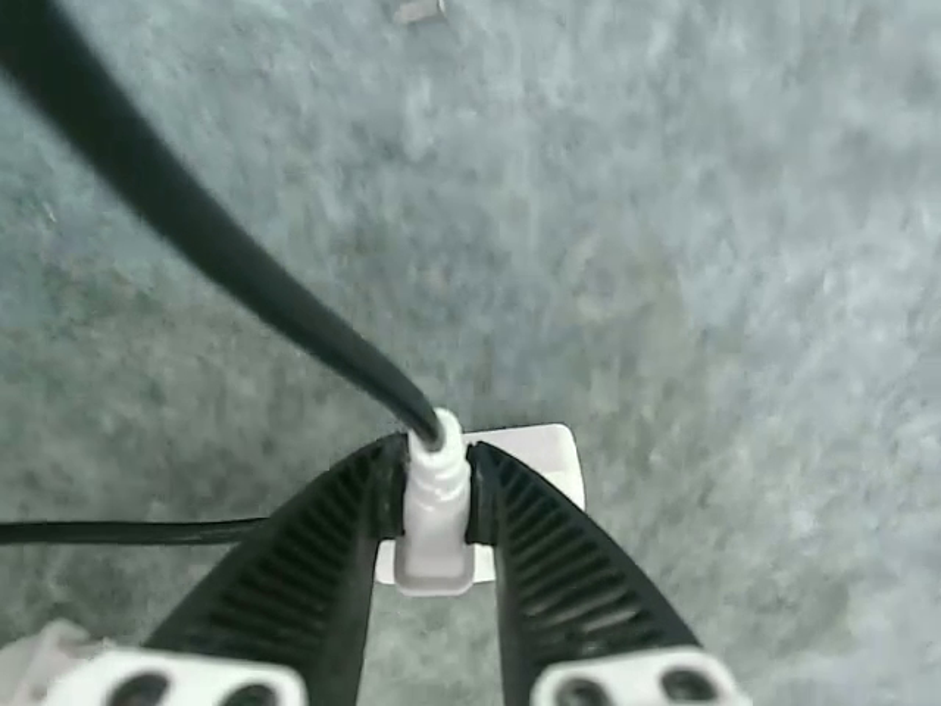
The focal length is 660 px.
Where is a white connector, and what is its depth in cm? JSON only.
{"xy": [433, 555], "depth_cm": 11.8}
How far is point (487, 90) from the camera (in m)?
0.124
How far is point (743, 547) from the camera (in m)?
0.172
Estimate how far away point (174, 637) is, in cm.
7.7
